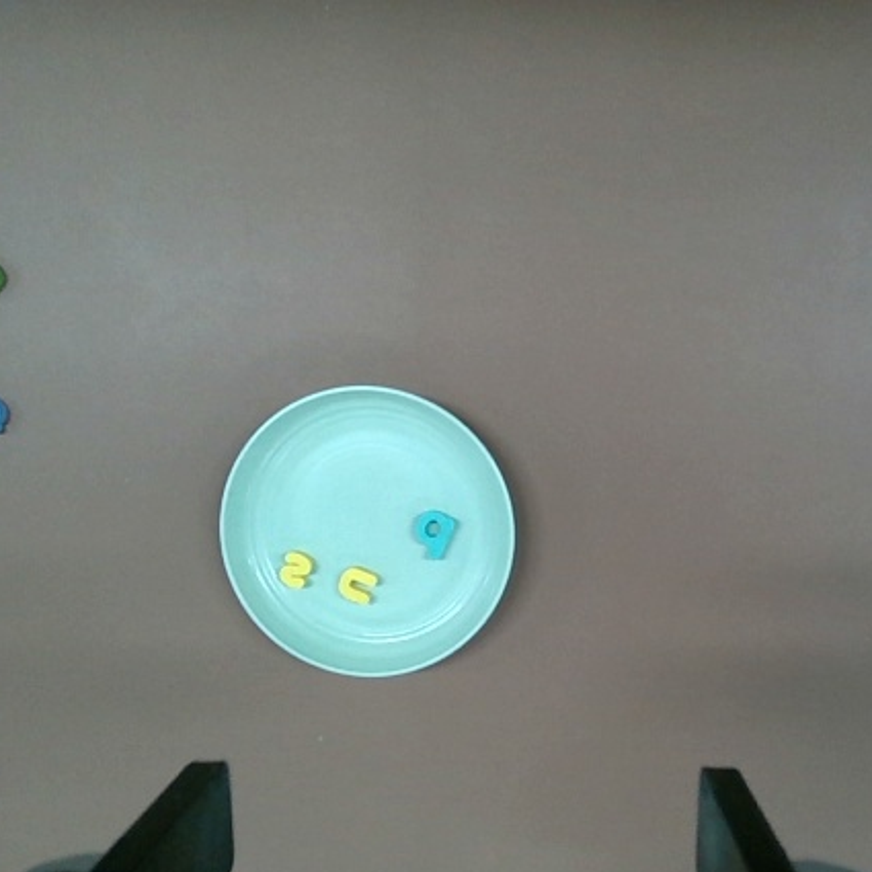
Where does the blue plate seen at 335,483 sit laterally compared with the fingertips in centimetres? Left: 11.5 cm
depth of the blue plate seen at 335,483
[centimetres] 54.6 cm
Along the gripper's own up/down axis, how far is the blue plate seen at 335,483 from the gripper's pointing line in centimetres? Up: 2.4 cm
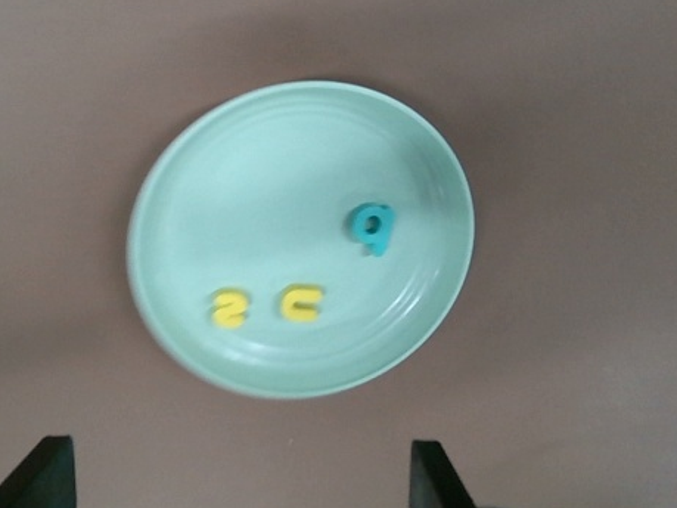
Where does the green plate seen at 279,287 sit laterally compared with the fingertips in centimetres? Right: 0.9 cm
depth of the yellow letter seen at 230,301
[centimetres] 35.4 cm
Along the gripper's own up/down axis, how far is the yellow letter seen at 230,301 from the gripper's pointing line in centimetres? Up: 0.2 cm
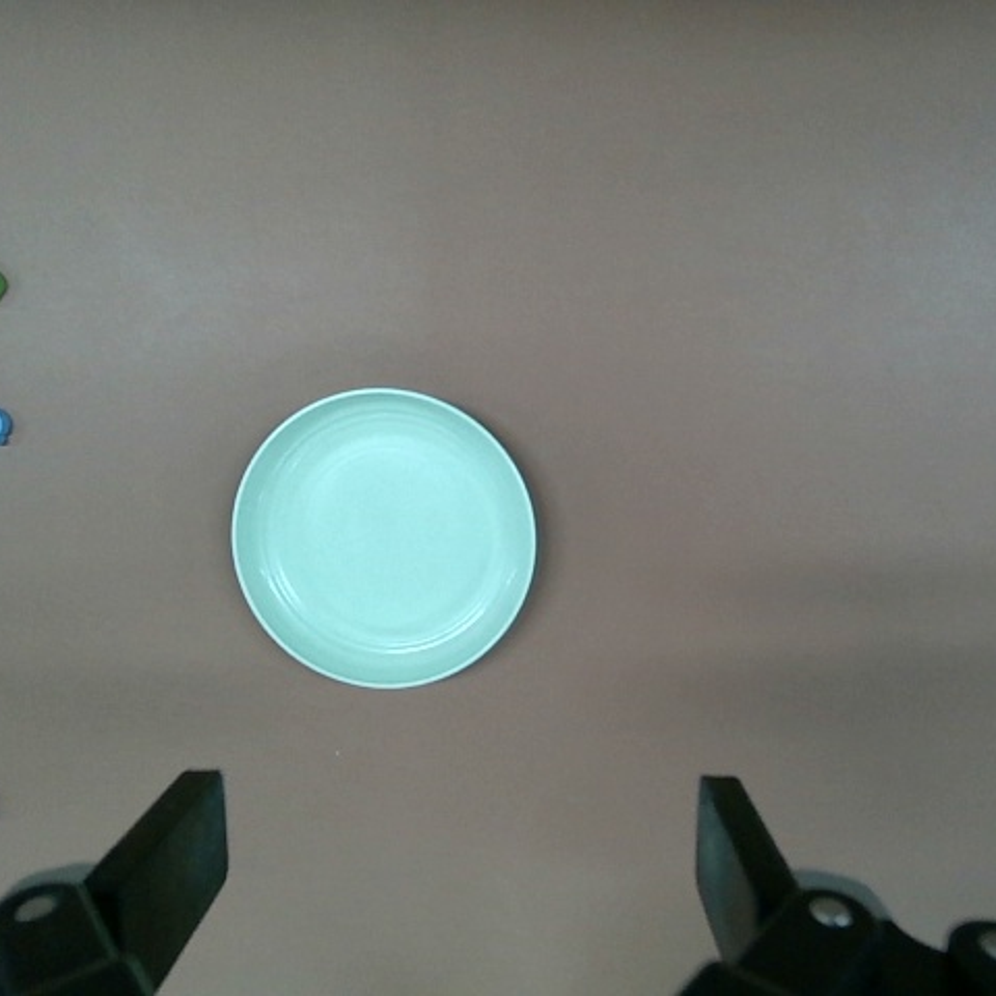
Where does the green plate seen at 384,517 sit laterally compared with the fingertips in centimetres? Left: 7.7 cm
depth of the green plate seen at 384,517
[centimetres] 54.0 cm
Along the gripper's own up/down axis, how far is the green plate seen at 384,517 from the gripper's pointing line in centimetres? Up: 0.5 cm
